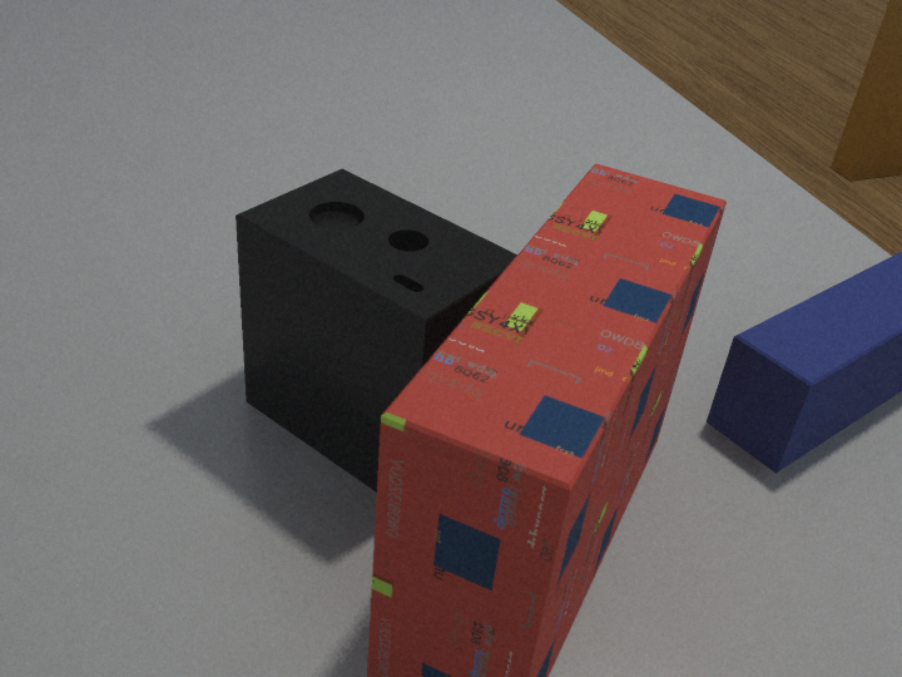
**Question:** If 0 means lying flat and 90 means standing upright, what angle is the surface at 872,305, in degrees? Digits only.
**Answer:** 0

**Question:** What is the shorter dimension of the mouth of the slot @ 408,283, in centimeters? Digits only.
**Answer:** 0.4

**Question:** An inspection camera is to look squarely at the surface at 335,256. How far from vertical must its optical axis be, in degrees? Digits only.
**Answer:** 0

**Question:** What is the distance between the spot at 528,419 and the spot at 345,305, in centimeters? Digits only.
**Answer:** 9.5

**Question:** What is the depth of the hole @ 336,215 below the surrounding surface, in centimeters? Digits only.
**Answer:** 0.3

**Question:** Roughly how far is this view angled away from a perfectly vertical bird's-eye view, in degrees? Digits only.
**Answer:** 53

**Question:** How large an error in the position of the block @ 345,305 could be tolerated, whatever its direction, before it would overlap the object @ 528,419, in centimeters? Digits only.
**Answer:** 0.8

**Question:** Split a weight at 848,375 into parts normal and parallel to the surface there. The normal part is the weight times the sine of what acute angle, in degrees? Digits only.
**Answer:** 0

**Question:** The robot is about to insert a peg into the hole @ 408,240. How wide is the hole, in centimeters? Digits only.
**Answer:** 1.2

